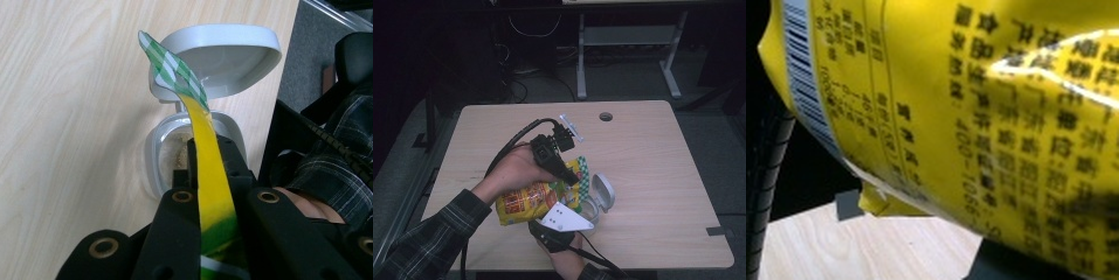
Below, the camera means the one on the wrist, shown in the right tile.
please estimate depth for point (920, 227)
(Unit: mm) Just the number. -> 356
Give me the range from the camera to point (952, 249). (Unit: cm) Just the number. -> 32.1
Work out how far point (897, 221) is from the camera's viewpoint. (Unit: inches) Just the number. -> 14.6
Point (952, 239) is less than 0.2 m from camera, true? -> no
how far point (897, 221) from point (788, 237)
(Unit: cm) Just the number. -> 8.6
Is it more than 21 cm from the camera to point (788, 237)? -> yes
